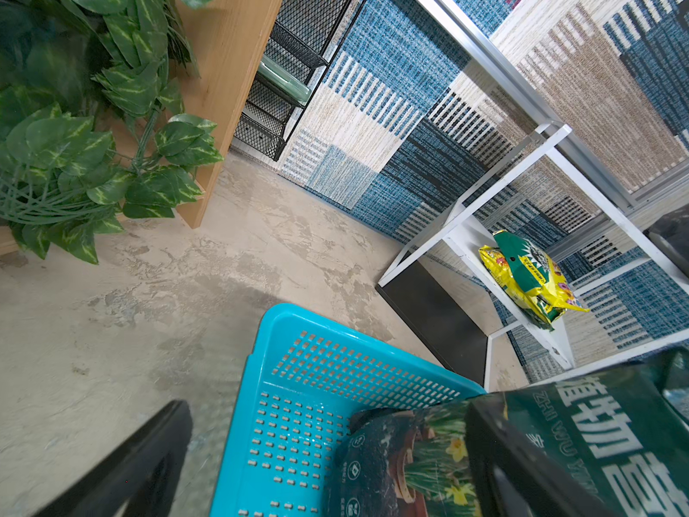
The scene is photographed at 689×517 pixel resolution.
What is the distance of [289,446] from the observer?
0.32m

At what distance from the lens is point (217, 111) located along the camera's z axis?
0.994ft

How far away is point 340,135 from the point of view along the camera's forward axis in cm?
59.6

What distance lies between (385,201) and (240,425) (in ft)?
1.92

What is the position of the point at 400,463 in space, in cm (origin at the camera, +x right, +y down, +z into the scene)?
(4.9, 17.1, 26.5)

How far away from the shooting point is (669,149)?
665mm

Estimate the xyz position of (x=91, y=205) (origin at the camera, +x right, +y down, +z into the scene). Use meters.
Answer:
(-0.201, -0.039, 0.219)

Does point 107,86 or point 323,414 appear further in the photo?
point 323,414

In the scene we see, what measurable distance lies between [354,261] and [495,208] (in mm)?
436

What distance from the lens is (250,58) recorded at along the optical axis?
26.4 centimetres

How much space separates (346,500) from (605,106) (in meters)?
0.78

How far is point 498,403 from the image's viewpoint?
22.9 centimetres

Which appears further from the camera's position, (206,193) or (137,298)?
(206,193)

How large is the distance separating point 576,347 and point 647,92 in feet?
1.76

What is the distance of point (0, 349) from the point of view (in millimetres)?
228

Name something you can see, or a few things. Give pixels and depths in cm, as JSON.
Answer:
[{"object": "shelf", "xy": [498, 287], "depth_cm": 47.4}]

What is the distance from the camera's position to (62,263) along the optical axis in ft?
0.95

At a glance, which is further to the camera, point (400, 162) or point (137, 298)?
point (400, 162)
